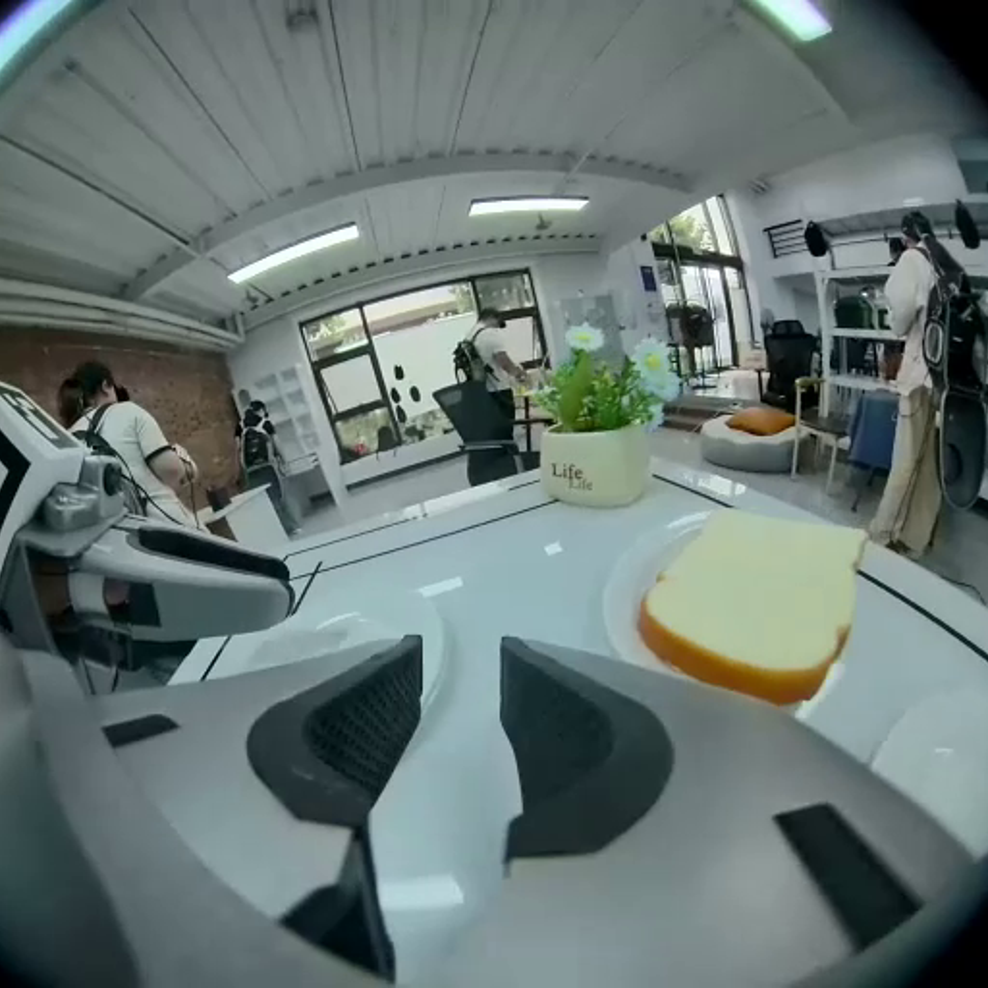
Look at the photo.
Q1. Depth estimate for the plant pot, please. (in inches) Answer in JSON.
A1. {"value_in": 10.9}

